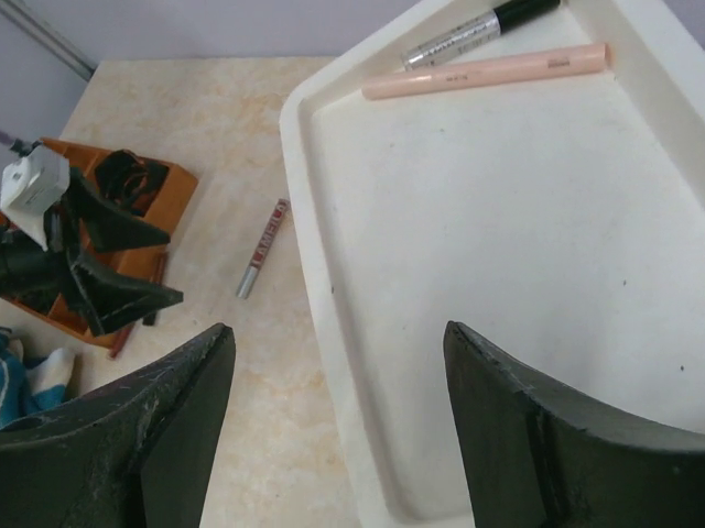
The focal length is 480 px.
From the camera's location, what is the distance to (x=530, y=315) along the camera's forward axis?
21.2 centimetres

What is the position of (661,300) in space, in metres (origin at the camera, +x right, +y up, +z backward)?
(0.126, -0.015, -0.193)

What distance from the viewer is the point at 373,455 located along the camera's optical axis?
207 millimetres

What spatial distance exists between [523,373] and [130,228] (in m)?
0.49

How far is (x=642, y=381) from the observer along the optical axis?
0.610ft

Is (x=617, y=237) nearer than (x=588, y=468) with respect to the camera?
No

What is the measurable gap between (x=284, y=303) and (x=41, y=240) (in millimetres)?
251

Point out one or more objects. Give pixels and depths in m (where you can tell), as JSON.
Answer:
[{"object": "black cap", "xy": [524, 12]}, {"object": "long pale-pink pencil", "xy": [485, 72], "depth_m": 0.257}]

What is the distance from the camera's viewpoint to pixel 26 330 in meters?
0.71

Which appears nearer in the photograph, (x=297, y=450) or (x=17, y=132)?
(x=297, y=450)

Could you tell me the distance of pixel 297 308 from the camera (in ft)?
1.78

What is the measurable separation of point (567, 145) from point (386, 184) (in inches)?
3.71

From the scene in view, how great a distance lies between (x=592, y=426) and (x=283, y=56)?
28.97 inches

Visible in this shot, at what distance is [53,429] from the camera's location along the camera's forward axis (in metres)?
0.07

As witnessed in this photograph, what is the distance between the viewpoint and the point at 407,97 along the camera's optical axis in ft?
0.93

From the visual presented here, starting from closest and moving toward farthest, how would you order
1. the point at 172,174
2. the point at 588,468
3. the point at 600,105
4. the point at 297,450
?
1. the point at 588,468
2. the point at 600,105
3. the point at 297,450
4. the point at 172,174

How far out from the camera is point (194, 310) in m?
0.60

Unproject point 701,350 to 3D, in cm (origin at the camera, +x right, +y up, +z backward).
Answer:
(13.5, -3.3, -18.2)
